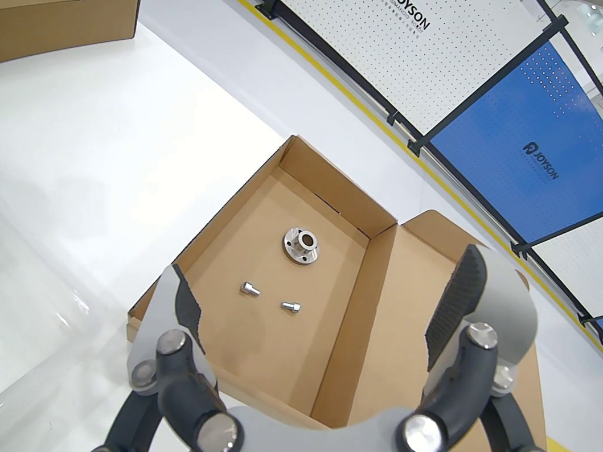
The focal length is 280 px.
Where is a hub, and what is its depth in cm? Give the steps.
Location: (300, 245)
Edge pixels: (283, 246), (319, 246)
Size in the image = 319 - 283 = 36 px
Actual size ~ 4.6 cm
Distance = focal length * actual size / size in the image = 280 * 4.6 / 36 = 35.8 cm
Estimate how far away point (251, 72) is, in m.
1.287
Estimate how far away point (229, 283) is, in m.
0.304
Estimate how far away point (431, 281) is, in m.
0.383
